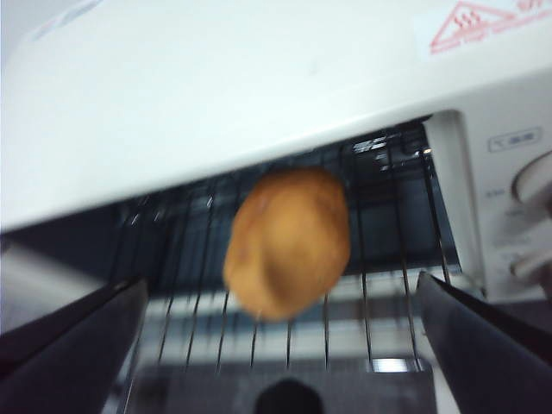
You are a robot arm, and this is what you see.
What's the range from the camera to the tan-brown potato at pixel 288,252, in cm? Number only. 18.6
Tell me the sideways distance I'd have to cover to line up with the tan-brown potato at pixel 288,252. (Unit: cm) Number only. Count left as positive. -0.3
